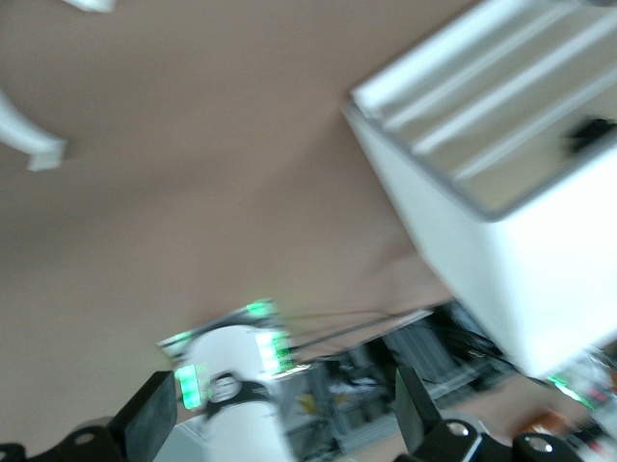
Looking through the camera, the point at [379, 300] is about 0.761 m away.
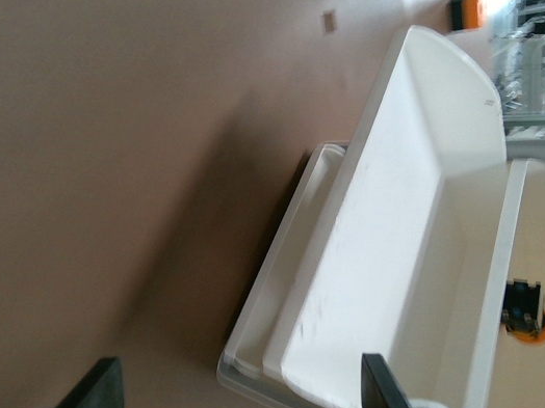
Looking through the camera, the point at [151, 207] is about 0.303 m away.
